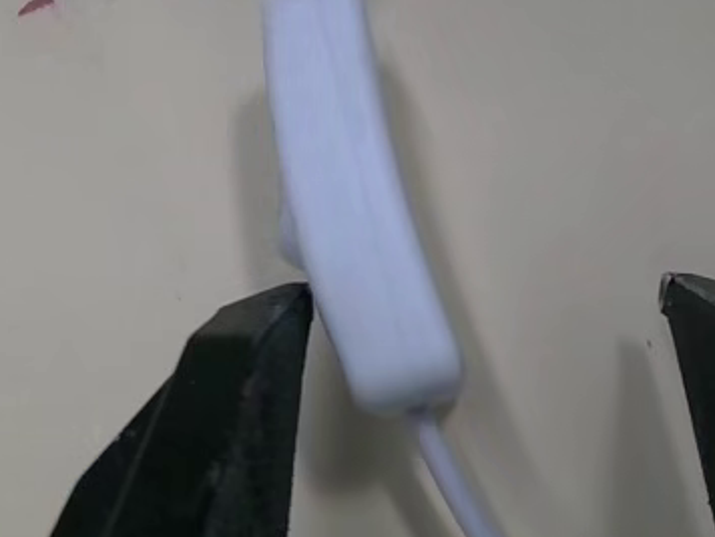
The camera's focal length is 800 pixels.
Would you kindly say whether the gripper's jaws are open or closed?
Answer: They are open.
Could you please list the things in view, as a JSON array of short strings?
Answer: ["long white object", "white cord", "two black gripper fingers", "pale surface", "small red mark"]
Please give distance of the spot at pixel (679, 260) from the point at pixel (356, 198). (in cm)
Answer: I get 5.5 centimetres.
camera to the point at pixel (356, 198) distance pls
(in cm)
Answer: 10.1 centimetres or so.
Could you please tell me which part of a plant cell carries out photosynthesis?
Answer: The chloroplast
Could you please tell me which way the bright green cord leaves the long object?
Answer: The cord is actually white rather than green, and it leaves toward the bottom of the photo.
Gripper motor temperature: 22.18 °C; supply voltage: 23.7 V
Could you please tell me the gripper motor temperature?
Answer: The gripper motor temperature is 22.18 °C.
